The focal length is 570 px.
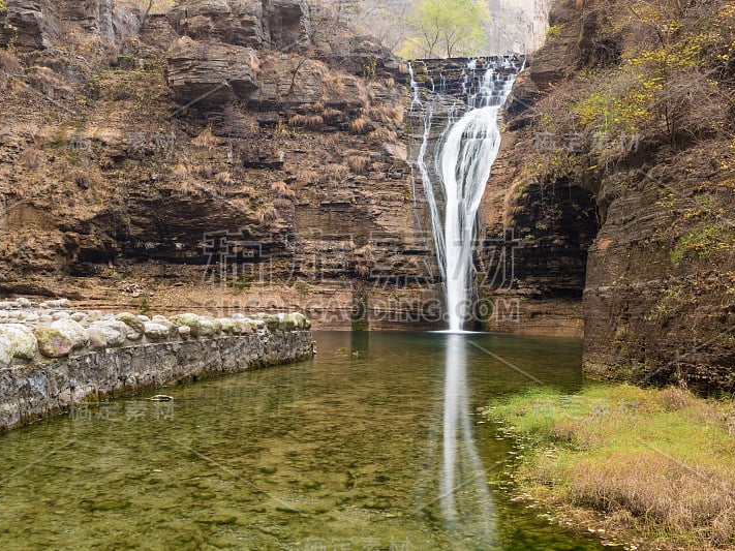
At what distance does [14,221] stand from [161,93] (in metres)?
10.1

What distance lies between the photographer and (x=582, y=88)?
1648cm

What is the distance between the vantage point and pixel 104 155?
26.1 metres

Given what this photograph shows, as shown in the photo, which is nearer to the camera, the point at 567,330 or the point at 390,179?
the point at 567,330

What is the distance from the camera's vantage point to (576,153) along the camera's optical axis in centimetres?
1868

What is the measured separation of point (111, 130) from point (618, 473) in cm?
2792

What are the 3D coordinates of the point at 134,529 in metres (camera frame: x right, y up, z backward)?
(-1.46, -1.59, -3.53)

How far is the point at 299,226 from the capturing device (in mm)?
27582

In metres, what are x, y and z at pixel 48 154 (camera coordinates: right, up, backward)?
(-14.18, 5.37, -24.97)

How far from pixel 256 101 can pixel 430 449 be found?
27.5 metres

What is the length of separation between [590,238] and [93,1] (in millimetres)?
28653

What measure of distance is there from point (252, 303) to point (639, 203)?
18310 millimetres

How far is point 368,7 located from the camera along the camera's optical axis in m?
74.3

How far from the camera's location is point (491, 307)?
2547cm

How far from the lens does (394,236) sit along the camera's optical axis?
27202 millimetres

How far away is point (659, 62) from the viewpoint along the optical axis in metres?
10.1

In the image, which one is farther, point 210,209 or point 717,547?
point 210,209

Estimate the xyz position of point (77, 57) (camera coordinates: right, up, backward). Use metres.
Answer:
(-15.13, 11.36, -29.32)

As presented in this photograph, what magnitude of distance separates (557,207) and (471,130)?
7819 millimetres

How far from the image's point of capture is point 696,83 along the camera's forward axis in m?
8.69

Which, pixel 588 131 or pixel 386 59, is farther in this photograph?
pixel 386 59

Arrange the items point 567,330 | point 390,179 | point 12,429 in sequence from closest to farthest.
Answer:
point 12,429
point 567,330
point 390,179

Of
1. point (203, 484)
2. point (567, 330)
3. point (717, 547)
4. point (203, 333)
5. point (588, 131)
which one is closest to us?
point (717, 547)
